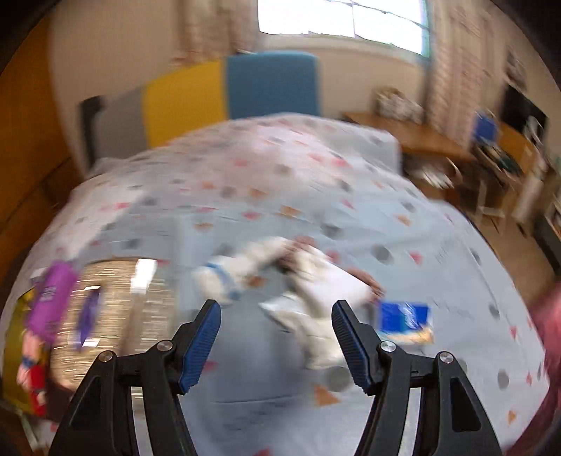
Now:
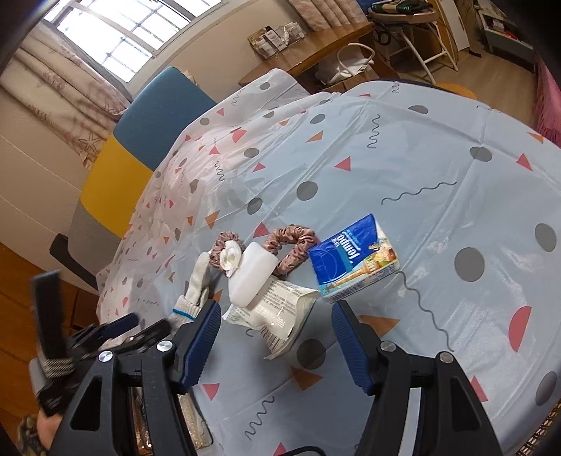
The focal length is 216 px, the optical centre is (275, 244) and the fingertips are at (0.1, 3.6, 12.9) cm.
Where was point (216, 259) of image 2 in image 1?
[288, 253]
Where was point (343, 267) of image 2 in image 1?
[399, 328]
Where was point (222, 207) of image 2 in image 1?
[302, 210]
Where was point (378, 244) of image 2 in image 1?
[426, 327]
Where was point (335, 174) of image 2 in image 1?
[407, 258]
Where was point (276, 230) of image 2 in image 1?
[354, 268]
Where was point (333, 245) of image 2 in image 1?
[401, 310]
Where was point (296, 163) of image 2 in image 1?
[380, 226]
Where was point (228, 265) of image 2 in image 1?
[313, 269]
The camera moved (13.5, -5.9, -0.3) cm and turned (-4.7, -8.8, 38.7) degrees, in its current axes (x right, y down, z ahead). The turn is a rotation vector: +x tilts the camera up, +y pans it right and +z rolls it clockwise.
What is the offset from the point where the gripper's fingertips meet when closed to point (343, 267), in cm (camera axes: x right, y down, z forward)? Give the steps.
Match in image 1: (399, 328)
Lens distortion: too large to triangulate
Estimated depth ≈ 18.0 cm
Right of the camera ≈ 5.8 cm
Down from the camera ≈ 2.0 cm
Offset = (right, down, depth) - fingertips = (5.8, 2.0, 18.0) - (0.1, 3.6, 12.9) = (5.7, -1.6, 5.1) cm
If I closed now, would that point be between the fingertips? no
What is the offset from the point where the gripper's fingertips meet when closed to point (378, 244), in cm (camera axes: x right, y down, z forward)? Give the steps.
Match in image 1: (426, 327)
Lens distortion: too large to triangulate
Estimated depth ≈ 16.7 cm
Right of the camera ≈ 8.6 cm
Down from the camera ≈ 0.0 cm
Offset = (right, down, depth) - fingertips = (8.6, 0.0, 16.7) - (0.1, 3.6, 12.9) = (8.5, -3.6, 3.8) cm
If I closed now, would that point be between the fingertips? no
